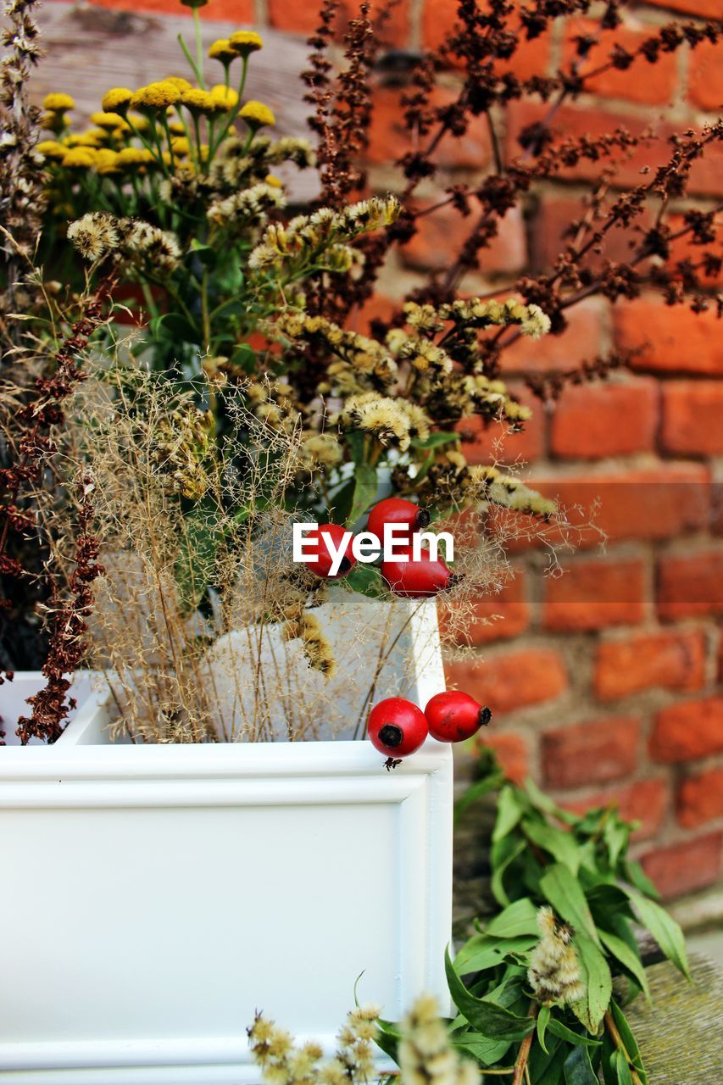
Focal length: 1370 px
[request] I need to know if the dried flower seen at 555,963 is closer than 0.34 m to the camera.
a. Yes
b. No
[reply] b
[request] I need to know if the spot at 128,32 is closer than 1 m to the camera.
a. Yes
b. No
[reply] a
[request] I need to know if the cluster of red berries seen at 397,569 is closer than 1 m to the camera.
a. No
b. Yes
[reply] b
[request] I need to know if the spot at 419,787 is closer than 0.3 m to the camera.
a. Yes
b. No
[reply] b
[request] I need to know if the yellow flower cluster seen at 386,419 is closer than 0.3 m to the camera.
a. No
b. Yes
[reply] a
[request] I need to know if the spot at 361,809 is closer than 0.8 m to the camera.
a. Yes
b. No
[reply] a
